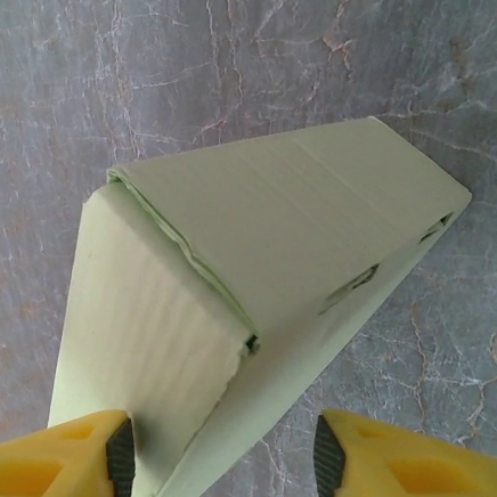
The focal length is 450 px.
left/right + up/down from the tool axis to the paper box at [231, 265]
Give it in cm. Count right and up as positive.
[+0, +4]
